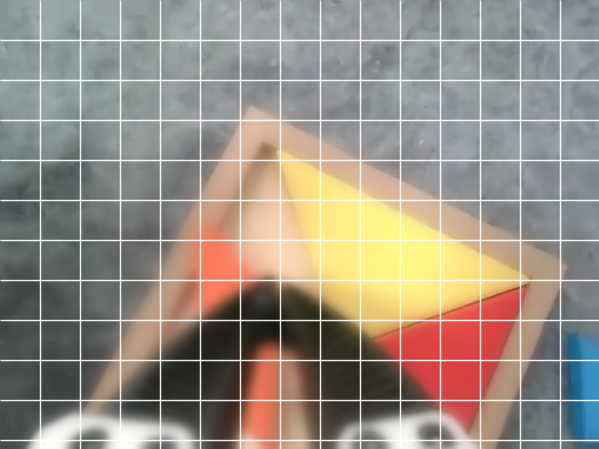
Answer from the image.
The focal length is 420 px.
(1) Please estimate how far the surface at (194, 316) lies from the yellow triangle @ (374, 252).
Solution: ~6.3 centimeters
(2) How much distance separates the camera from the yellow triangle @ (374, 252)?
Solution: ~13.9 centimeters
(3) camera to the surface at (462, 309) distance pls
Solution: ~13.6 centimeters
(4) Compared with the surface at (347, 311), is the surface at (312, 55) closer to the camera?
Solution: no
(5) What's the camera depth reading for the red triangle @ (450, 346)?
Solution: ~13.4 centimeters
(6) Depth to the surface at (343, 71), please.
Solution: ~16.0 centimeters
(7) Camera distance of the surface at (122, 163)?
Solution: ~14.9 centimeters
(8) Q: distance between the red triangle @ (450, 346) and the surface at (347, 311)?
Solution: ~3.4 centimeters
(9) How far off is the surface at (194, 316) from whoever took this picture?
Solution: ~14.0 centimeters
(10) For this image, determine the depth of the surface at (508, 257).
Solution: ~14.1 centimeters
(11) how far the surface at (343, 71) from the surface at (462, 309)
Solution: ~9.4 centimeters
